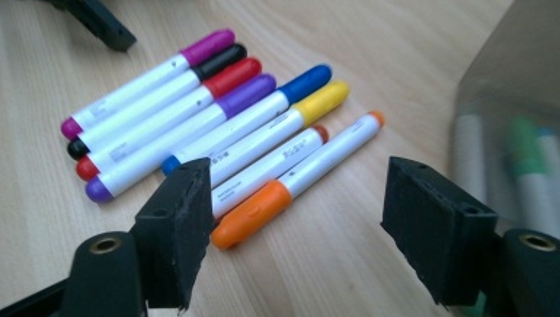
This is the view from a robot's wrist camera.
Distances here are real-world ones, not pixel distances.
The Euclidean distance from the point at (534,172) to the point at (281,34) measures 20.2 cm.
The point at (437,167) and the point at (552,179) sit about 6.2 cm from each other.
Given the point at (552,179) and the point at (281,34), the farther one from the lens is the point at (281,34).
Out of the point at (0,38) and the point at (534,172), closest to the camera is the point at (534,172).
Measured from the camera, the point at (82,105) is 20.5 cm away.
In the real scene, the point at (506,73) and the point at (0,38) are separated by 38.2 cm, point to point.
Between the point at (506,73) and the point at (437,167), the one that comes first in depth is the point at (437,167).
